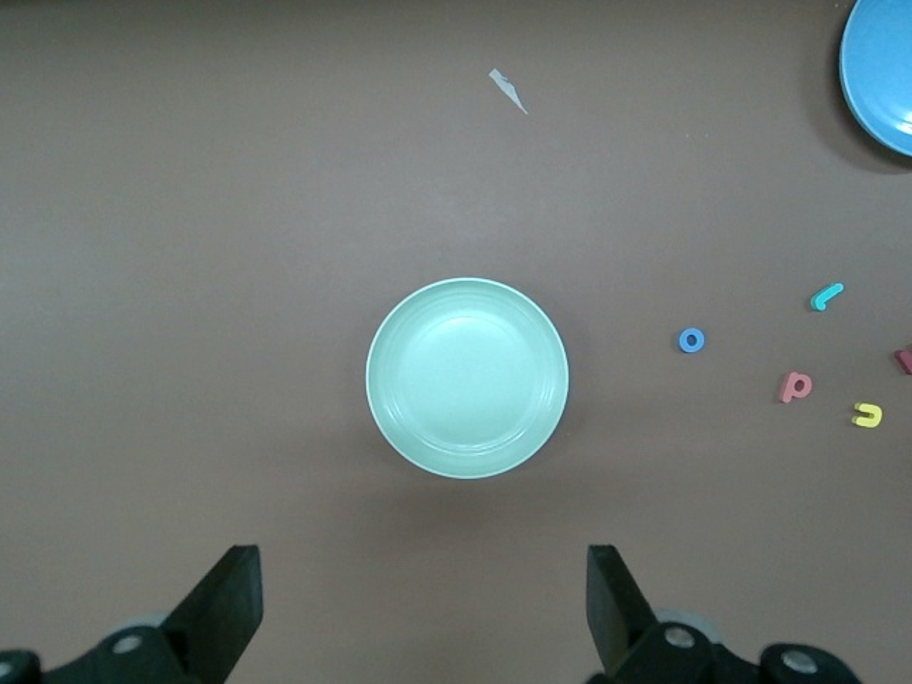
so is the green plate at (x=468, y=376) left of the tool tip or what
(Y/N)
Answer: N
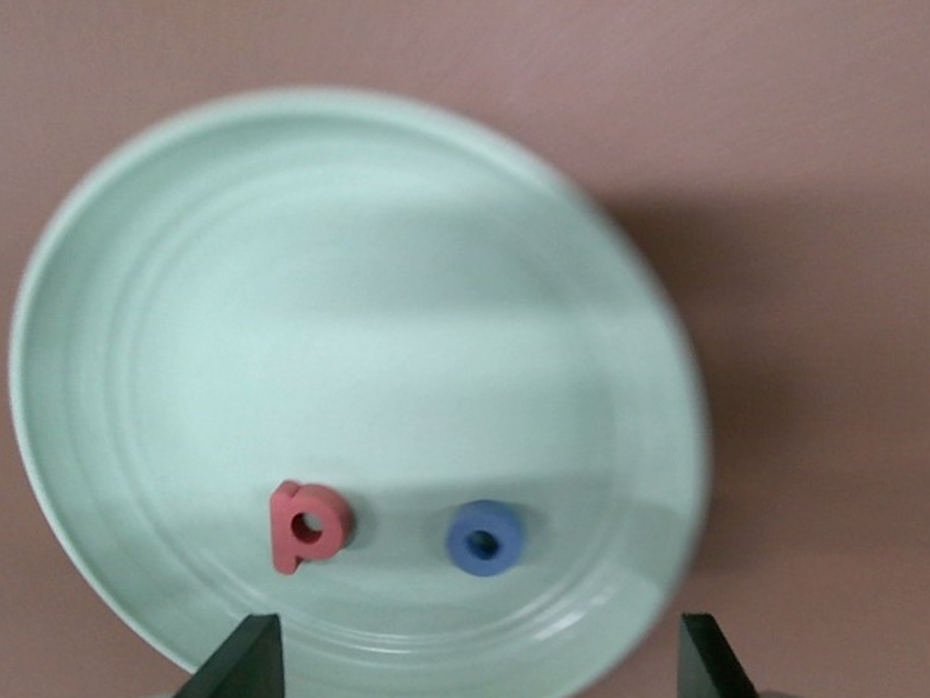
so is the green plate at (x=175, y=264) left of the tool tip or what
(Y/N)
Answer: Y
